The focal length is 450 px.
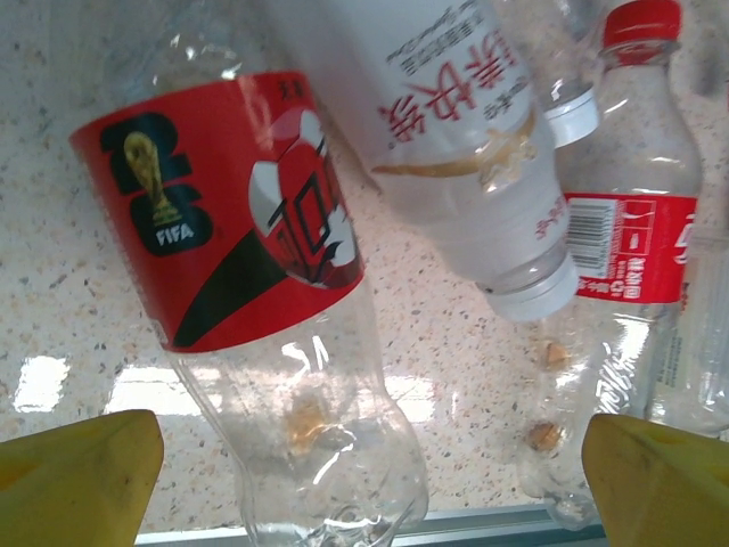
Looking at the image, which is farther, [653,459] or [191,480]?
[191,480]

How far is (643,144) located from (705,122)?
122 mm

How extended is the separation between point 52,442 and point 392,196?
12.2cm

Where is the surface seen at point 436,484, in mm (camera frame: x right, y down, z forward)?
(39, 114, 238)

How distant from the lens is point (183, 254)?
11.1 cm

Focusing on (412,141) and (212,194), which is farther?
(412,141)

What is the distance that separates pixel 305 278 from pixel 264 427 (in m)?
0.102

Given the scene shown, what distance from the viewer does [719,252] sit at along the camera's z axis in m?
0.220

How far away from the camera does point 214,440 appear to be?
189 millimetres

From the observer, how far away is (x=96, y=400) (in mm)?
168

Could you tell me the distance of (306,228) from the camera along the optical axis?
119 millimetres

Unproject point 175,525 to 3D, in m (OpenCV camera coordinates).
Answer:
(-0.081, 0.109, 0.189)

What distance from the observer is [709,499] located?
6.0cm

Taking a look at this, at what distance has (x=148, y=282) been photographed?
0.118 metres

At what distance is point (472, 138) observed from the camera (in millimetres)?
138

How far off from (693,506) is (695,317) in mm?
204

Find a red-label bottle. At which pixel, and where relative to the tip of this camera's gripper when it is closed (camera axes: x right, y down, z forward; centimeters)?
(228, 205), offset (-3.5, -5.1, 1.6)

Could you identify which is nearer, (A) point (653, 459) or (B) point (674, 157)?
(A) point (653, 459)
